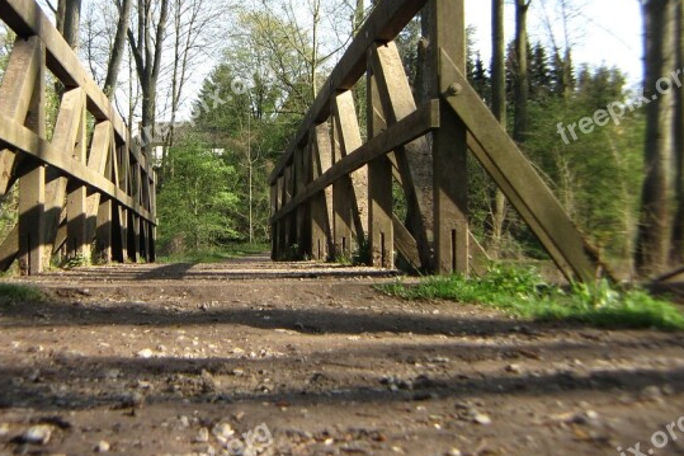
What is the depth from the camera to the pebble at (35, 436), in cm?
185.7
